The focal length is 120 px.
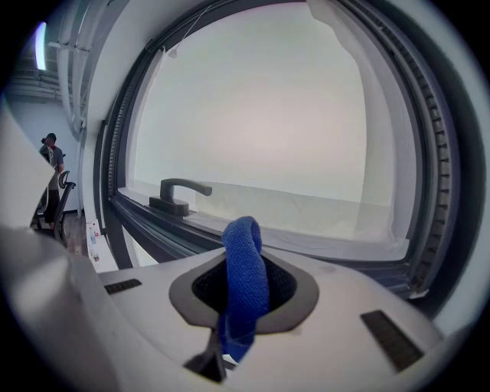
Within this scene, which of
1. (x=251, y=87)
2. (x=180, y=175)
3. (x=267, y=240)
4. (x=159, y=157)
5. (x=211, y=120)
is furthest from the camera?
(x=159, y=157)

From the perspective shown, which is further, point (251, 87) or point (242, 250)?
point (251, 87)

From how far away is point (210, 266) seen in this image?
0.069m

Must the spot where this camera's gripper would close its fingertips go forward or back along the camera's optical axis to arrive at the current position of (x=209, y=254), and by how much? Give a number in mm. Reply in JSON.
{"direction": "back", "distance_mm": 19}

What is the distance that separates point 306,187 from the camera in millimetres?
137

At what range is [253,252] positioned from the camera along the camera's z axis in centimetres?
7.0

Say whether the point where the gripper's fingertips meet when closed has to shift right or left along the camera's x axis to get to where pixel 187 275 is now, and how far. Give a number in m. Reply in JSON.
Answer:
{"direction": "left", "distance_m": 0.028}

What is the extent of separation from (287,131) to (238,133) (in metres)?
0.071

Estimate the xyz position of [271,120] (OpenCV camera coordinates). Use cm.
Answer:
(3.5, -10.1, 14.6)

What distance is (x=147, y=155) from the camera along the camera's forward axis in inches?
11.14

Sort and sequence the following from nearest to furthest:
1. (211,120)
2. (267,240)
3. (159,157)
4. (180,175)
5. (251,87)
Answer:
1. (267,240)
2. (251,87)
3. (211,120)
4. (180,175)
5. (159,157)

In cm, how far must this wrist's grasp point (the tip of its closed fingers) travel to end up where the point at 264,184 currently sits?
8.7

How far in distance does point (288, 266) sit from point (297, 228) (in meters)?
0.090

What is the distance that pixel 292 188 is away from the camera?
0.470ft

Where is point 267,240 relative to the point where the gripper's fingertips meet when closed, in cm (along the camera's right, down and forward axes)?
(3.2, 0.4, 2.2)

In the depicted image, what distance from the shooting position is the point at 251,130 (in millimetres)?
158

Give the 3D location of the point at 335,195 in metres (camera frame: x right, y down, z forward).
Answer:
(0.112, 0.004, 0.123)

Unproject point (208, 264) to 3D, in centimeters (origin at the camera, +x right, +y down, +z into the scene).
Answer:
(-2.7, 5.1, 7.2)

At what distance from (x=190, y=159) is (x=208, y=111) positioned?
9.9 centimetres

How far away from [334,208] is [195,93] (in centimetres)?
33.6

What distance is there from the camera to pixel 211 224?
165 mm

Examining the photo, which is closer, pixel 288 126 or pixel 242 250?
pixel 242 250

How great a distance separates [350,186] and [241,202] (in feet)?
0.492

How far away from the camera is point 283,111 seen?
13.8 centimetres

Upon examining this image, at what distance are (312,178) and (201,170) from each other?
0.179 metres

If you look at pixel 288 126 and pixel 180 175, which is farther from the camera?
pixel 180 175

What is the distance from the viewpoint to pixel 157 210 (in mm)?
195
